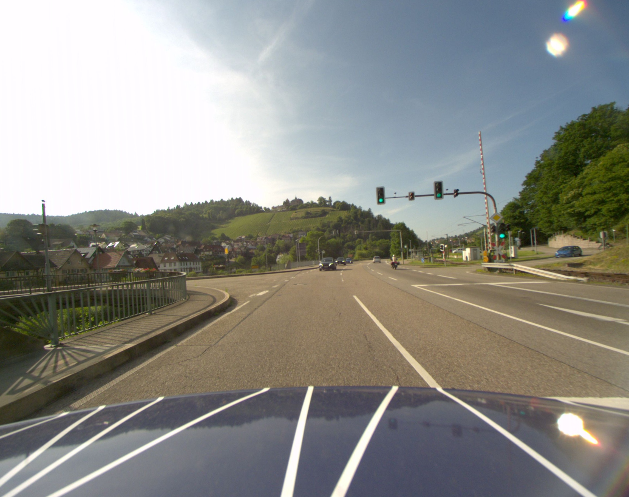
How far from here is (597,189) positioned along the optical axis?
151 feet

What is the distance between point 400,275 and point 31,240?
25.7 metres

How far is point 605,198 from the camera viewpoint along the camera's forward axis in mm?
45646

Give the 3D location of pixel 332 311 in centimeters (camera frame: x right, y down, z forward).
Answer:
(63, 223, 863)

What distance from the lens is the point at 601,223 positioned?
45.9 meters

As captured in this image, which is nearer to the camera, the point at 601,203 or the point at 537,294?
the point at 537,294

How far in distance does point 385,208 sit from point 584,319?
45.2 feet

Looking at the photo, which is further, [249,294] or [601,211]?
[601,211]

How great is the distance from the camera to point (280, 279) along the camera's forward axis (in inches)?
781

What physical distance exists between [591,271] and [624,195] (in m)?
41.7

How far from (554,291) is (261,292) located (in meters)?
13.8

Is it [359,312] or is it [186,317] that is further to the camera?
[359,312]

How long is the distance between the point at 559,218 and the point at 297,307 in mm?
80934

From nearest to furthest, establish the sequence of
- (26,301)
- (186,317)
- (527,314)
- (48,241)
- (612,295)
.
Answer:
(186,317) → (527,314) → (612,295) → (26,301) → (48,241)

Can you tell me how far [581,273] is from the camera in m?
21.8

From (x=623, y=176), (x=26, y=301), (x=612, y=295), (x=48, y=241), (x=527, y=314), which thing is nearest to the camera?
(x=527, y=314)

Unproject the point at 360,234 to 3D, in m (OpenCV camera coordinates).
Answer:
(8.11, -2.34, 44.27)

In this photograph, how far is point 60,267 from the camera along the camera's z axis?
63.1 metres

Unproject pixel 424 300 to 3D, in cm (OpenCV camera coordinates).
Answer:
(447, 216, 1016)

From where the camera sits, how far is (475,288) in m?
13.5

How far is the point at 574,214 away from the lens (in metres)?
51.9

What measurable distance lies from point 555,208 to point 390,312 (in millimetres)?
77583

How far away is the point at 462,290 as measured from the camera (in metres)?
12.8
